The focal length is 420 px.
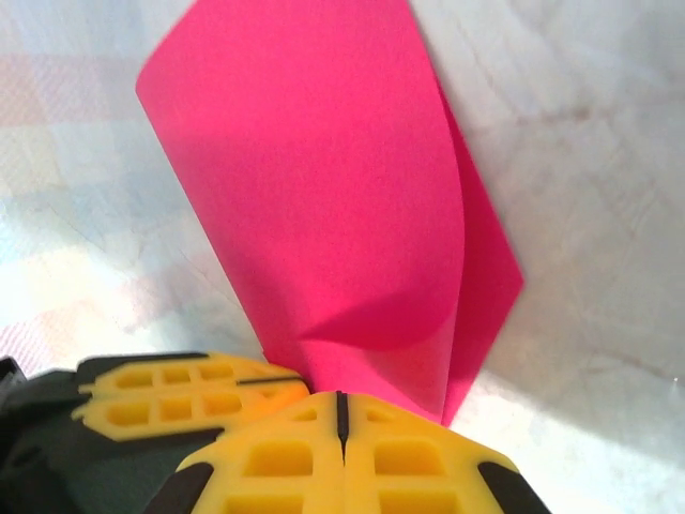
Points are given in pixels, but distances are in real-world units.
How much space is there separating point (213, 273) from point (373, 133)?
0.087m

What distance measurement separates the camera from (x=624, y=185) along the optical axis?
2.74 inches

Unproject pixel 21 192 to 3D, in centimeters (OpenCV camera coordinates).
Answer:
(-19.4, -4.1, 25.6)

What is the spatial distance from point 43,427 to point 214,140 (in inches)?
3.58

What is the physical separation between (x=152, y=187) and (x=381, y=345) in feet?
0.355

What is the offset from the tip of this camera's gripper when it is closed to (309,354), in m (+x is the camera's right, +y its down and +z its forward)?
(-0.010, -0.004, 0.041)

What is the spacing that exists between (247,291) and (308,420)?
72 millimetres

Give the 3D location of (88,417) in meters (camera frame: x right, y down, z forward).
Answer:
(-0.064, 0.041, 0.107)

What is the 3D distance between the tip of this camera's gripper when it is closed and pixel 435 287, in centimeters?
3.6

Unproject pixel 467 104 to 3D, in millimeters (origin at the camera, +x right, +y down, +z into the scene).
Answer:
(25, -30, 81)

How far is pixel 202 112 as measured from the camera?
0.129 meters

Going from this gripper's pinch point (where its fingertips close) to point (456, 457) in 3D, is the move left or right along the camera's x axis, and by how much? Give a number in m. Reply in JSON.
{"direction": "right", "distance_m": 0.017}

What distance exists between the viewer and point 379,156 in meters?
0.096

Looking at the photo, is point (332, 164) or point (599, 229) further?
point (332, 164)

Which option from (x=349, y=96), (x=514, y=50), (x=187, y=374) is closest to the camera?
(x=514, y=50)

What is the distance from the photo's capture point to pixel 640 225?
7.0 centimetres

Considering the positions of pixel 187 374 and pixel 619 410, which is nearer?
pixel 619 410

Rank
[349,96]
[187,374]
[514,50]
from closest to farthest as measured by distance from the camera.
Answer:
[514,50], [349,96], [187,374]

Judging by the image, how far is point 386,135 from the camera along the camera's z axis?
93 mm

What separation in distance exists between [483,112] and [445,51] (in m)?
0.014

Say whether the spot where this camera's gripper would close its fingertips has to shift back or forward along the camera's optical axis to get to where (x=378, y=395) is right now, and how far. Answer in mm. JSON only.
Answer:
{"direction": "forward", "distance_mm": 28}

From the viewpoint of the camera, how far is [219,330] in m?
0.165

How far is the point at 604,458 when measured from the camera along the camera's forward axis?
87 mm

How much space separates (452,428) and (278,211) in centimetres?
7.6

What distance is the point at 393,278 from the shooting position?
0.104 meters

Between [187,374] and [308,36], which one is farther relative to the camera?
[187,374]

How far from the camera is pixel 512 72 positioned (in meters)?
0.074
